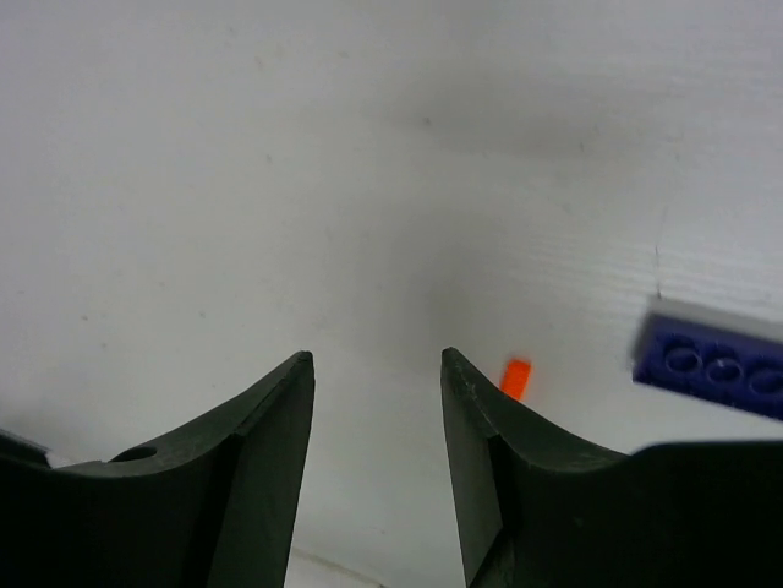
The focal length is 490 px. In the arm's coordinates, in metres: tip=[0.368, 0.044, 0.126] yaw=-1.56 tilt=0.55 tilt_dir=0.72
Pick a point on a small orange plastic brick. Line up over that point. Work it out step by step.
Small orange plastic brick: at (518, 368)
Spot straight below the gripper: (459, 252)
Error right in the image ≈ 0.033 m
Error up in the image ≈ -0.058 m
Image right, in the arm's axes = (cos(yaw), sin(yaw)) = (cos(-1.56), sin(-1.56)) = (0.011, -1.000)
Image up, in the arm's axes = (-sin(yaw), cos(yaw)) = (1.000, 0.011)
Move = error right * image right + error up * image up = 0.033 * (0.011, -1.000) + (-0.058) * (1.000, 0.011) = (-0.058, -0.034) m
Target = tip + move = (0.368, 0.044) + (-0.058, -0.034) = (0.310, 0.010) m
Length of the move = sqrt((-0.058)^2 + (-0.034)^2) = 0.067 m
Already lined up (within 0.02 m)? 0.067 >= 0.02, so no
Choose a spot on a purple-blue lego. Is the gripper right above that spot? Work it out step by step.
Purple-blue lego: at (689, 358)
Spot straight below the gripper: (459, 252)
Error right in the image ≈ 0.104 m
Error up in the image ≈ -0.032 m
Image right, in the arm's axes = (cos(yaw), sin(yaw)) = (cos(-1.56), sin(-1.56)) = (0.011, -1.000)
Image up, in the arm's axes = (-sin(yaw), cos(yaw)) = (1.000, 0.011)
Move = error right * image right + error up * image up = 0.104 * (0.011, -1.000) + (-0.032) * (1.000, 0.011) = (-0.031, -0.104) m
Target = tip + move = (0.368, 0.044) + (-0.031, -0.104) = (0.337, -0.060) m
Length of the move = sqrt((-0.031)^2 + (-0.104)^2) = 0.109 m
Lined up (within 0.02 m)? 0.109 >= 0.02, so no
